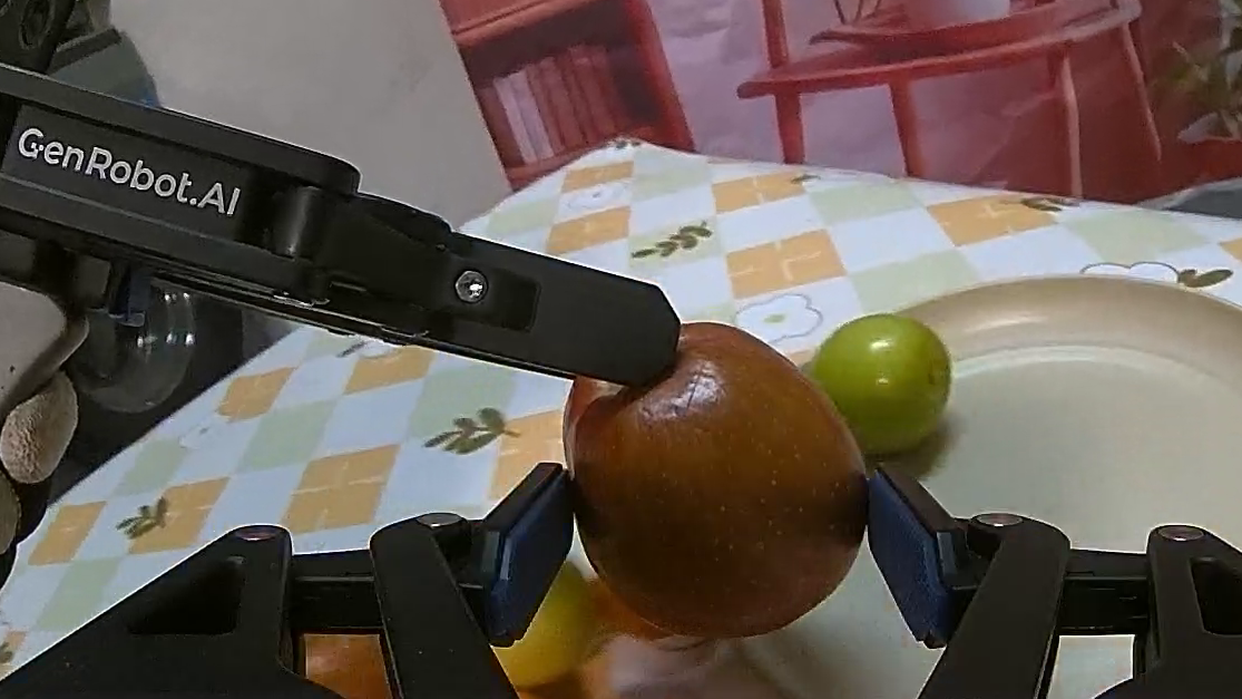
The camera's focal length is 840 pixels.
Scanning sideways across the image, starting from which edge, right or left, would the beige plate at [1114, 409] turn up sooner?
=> right
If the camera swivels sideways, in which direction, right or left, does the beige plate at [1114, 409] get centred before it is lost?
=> right
